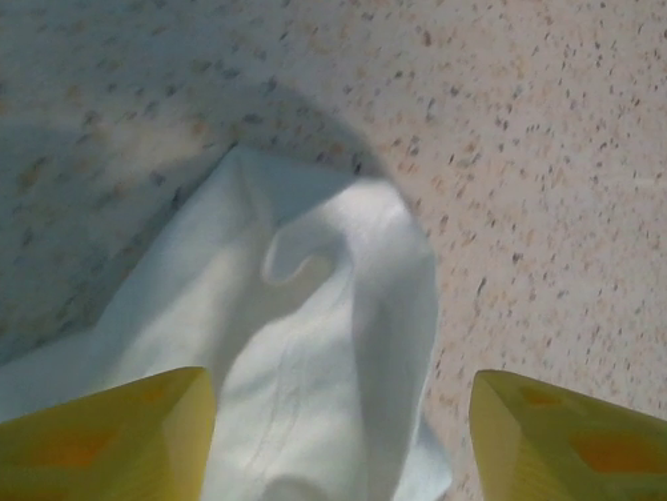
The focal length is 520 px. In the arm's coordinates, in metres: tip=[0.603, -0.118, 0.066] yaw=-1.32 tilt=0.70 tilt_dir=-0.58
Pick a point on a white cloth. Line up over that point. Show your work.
White cloth: at (288, 281)
Going straight down, the gripper lands at: (247, 334)
Gap right in the picture ≈ 0.011 m
Gap up in the picture ≈ 0.013 m
Picture right, in the arm's axes = (cos(yaw), sin(yaw)) = (cos(-1.32), sin(-1.32)) = (0.248, -0.969)
Picture up, in the arm's axes = (-sin(yaw), cos(yaw)) = (0.969, 0.248)
Move = gap right * picture right + gap up * picture up = 0.011 * (0.248, -0.969) + 0.013 * (0.969, 0.248) = (0.015, -0.007) m
Target = tip + move = (0.603, -0.118) + (0.015, -0.007) = (0.618, -0.125) m
Length of the move = sqrt(0.015^2 + (-0.007)^2) = 0.017 m
Lined up to begin with (within 0.02 m)? 0.017 < 0.02, so yes
